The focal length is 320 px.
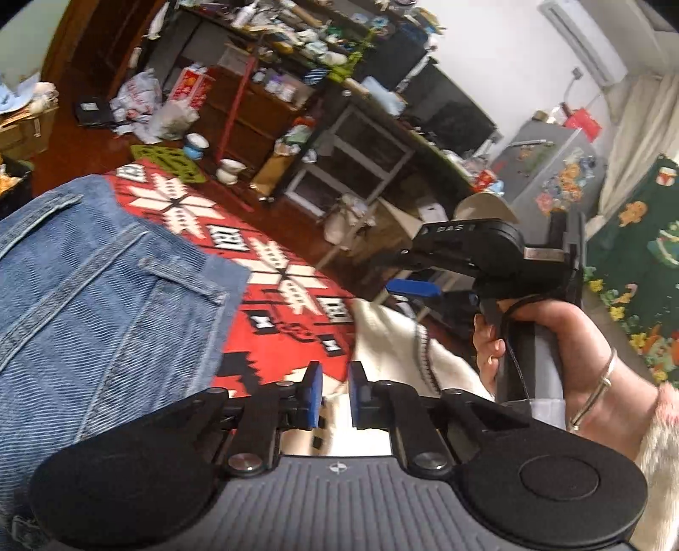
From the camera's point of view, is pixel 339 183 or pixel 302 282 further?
pixel 339 183

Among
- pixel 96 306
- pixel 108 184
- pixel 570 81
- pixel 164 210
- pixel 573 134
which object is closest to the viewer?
pixel 96 306

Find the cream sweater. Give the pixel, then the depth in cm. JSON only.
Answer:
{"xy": [382, 335], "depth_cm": 33.4}

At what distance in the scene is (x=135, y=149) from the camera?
41.77 inches

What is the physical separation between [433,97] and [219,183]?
4.277ft

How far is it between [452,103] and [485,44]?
488 mm

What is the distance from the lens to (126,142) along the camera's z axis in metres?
1.130

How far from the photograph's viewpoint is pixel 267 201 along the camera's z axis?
1.521 metres

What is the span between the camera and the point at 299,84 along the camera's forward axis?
1334mm

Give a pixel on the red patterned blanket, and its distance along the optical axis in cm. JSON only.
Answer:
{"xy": [280, 339], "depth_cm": 24.2}

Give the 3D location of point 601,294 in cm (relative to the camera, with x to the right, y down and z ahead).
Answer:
(118.9, -0.7, 107.1)

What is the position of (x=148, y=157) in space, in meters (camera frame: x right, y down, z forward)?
(-0.808, -0.587, 1.075)

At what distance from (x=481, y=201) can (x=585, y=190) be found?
99.3 centimetres

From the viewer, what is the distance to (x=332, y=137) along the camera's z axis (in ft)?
5.207

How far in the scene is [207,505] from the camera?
0.044 metres

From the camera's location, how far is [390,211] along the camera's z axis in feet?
3.746

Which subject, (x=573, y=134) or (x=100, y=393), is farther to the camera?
(x=573, y=134)

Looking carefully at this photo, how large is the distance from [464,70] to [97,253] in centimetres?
204.6

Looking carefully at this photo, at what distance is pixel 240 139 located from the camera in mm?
1423

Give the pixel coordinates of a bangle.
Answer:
(590,404)
